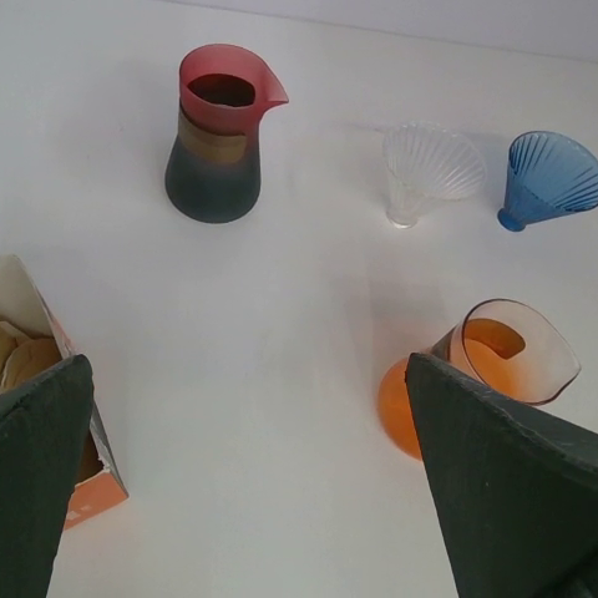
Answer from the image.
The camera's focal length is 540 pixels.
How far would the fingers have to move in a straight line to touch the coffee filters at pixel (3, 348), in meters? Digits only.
0.232

